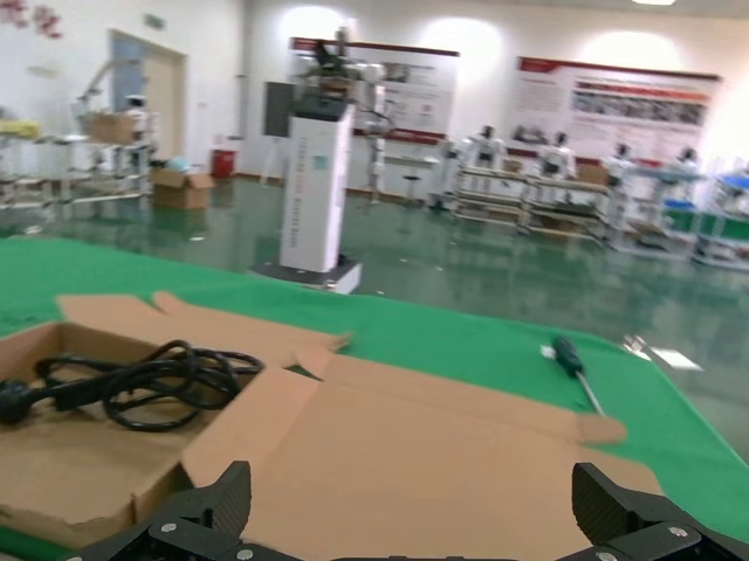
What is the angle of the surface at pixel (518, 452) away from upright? 86°
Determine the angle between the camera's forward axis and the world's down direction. 74°
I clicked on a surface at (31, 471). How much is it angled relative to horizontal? 2°
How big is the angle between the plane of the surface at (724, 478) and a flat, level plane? 0°
